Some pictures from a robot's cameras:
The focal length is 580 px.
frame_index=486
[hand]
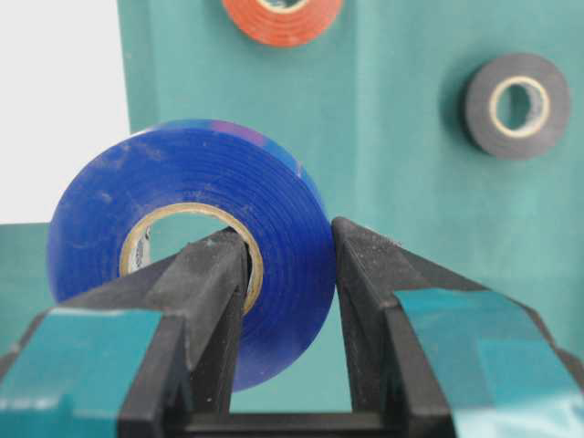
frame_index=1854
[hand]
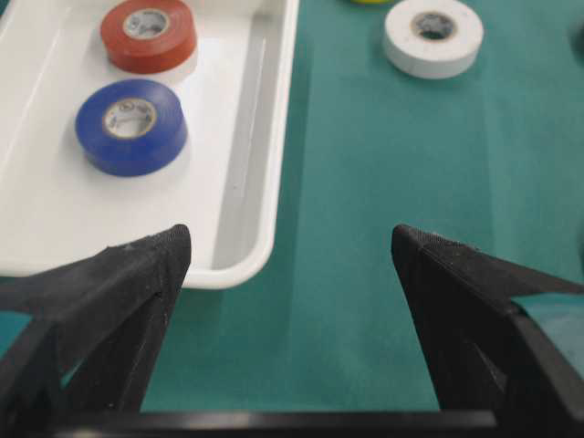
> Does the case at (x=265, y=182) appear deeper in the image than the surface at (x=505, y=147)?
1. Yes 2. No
2
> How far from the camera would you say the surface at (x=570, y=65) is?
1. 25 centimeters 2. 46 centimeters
2
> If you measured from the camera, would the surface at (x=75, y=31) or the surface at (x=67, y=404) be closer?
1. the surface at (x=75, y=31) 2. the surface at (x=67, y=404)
2
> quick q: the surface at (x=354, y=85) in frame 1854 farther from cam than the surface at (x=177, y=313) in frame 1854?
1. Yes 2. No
1
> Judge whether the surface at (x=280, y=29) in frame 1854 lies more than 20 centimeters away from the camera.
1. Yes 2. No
1
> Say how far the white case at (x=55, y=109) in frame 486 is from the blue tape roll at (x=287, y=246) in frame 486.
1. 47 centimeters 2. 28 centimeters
2
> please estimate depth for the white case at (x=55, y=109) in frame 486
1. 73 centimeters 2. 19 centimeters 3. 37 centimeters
3
